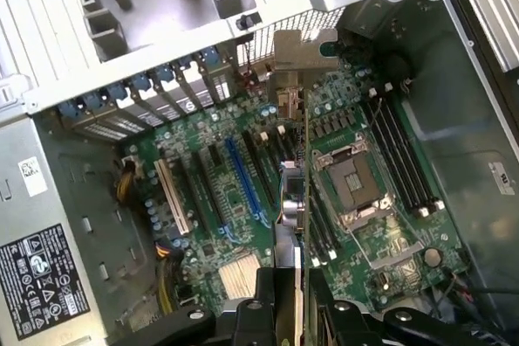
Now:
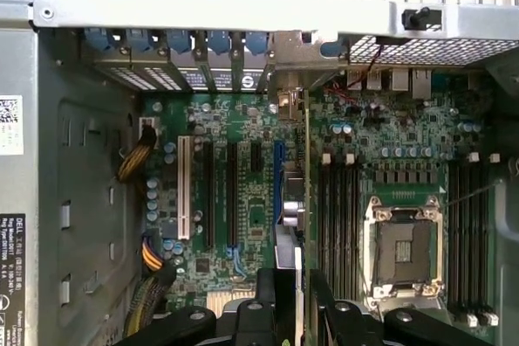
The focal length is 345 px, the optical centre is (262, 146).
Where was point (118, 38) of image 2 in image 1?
[81, 106]
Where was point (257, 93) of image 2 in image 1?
[200, 110]
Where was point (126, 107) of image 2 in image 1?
[110, 156]
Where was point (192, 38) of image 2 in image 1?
[127, 88]
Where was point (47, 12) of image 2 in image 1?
[33, 104]
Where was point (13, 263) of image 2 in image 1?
[63, 254]
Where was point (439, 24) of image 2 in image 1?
[259, 19]
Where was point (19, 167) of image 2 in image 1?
[48, 198]
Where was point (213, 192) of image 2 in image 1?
[195, 193]
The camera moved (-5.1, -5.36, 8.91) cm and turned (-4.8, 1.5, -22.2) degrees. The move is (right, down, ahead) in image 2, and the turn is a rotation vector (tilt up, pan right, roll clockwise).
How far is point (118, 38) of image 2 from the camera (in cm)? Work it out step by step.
Same point in image 1: (81, 106)
Lens distortion: small
Corrected for the turn = (81, 106) rotated by (4.8, -1.5, 22.2) degrees = (101, 6)
Disparity in y = 6 - 38 = -32 px
Pixels from centre = 6 - 146 = -140 px
Depth = (focal length × move down - pixels from centre × move ahead) / disparity = (345 × (-5.36) - (-140) × 8.91) / (-32) = (-1849.2 - (-1247.4)) / (-32) = -601.8 / (-32) = 18.8 cm
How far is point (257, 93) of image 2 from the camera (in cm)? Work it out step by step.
Same point in image 1: (200, 110)
Lens distortion: small
Corrected for the turn = (200, 110) rotated by (4.8, -1.5, 22.2) degrees = (214, 58)
Disparity in x = 214 - 257 = -43 px
Pixels from centre = 214 - 262 = -48 px
Depth = (focal length × move right - pixels from centre × move ahead) / disparity = (345 × (-5.1) - (-48) × 8.91) / (-43) = (-1759.5 - (-427.68)) / (-43) = -1331.82 / (-43) = 31.0 cm
